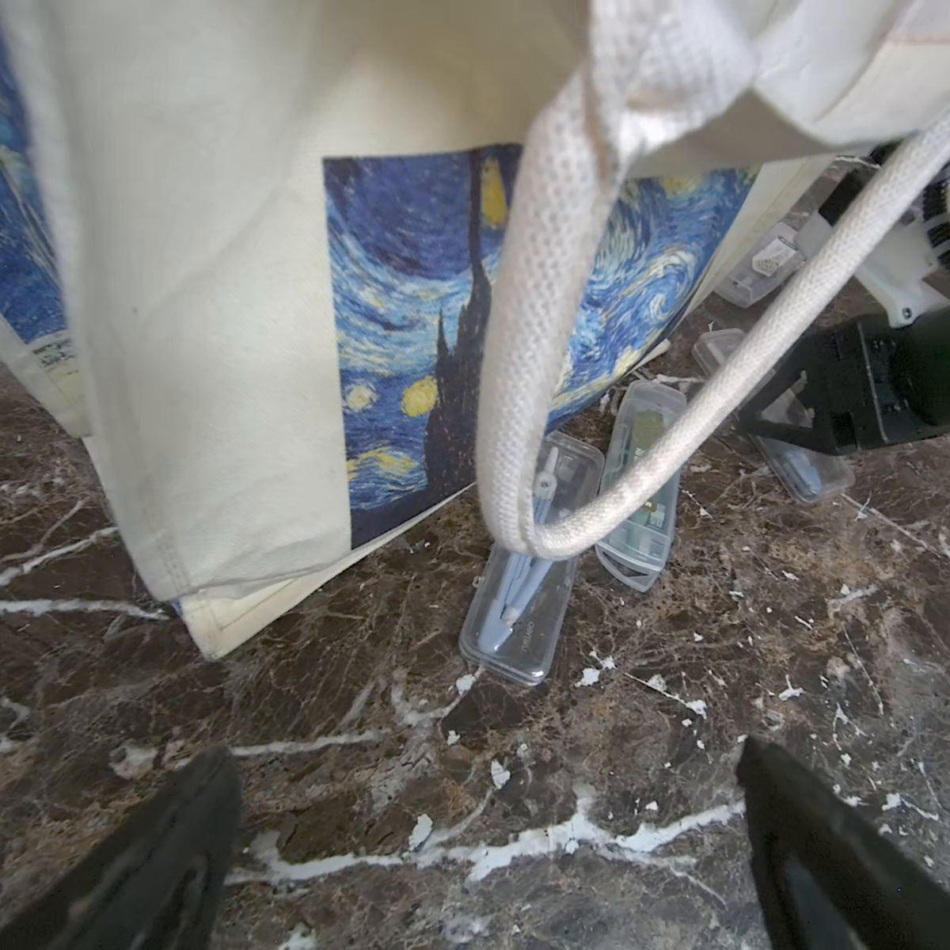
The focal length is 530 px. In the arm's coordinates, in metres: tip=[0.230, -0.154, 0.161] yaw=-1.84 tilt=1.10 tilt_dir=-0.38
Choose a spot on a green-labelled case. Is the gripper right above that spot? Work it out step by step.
Green-labelled case: at (630, 555)
Going straight down, the gripper lands at: (411, 831)
Error right in the image: about 0.108 m
Error up in the image: about 0.120 m
Image right, in the arm's axes = (cos(yaw), sin(yaw)) = (cos(-1.84), sin(-1.84)) = (-0.266, -0.964)
Image up, in the arm's axes = (-sin(yaw), cos(yaw)) = (0.964, -0.266)
Move = error right * image right + error up * image up = 0.108 * (-0.266, -0.964) + 0.120 * (0.964, -0.266) = (0.087, -0.136) m
Goal = tip + move = (0.230, -0.154) + (0.087, -0.136) = (0.317, -0.290) m
Length of the move = sqrt(0.087^2 + (-0.136)^2) = 0.161 m
Lined up (within 0.02 m)? 0.161 >= 0.02, so no
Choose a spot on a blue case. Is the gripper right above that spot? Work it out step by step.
Blue case: at (511, 625)
Going straight down, the gripper lands at: (411, 831)
Error right in the image: about 0.041 m
Error up in the image: about 0.079 m
Image right, in the arm's axes = (cos(yaw), sin(yaw)) = (cos(-1.84), sin(-1.84)) = (-0.266, -0.964)
Image up, in the arm's axes = (-sin(yaw), cos(yaw)) = (0.964, -0.266)
Move = error right * image right + error up * image up = 0.041 * (-0.266, -0.964) + 0.079 * (0.964, -0.266) = (0.065, -0.061) m
Goal = tip + move = (0.230, -0.154) + (0.065, -0.061) = (0.295, -0.215) m
Length of the move = sqrt(0.065^2 + (-0.061)^2) = 0.089 m
Lined up (within 0.02 m)? 0.089 >= 0.02, so no
